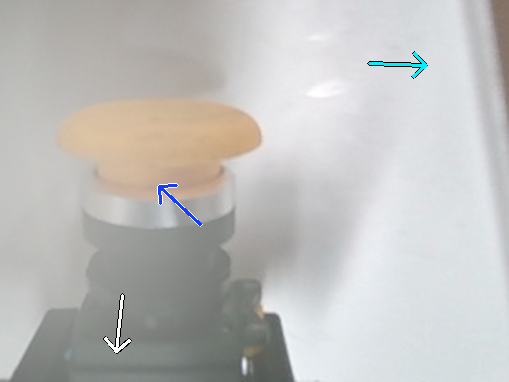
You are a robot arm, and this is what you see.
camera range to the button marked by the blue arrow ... 0.151 m
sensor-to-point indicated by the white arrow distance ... 0.144 m
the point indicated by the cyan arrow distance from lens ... 0.182 m
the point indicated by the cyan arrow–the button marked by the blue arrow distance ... 0.077 m
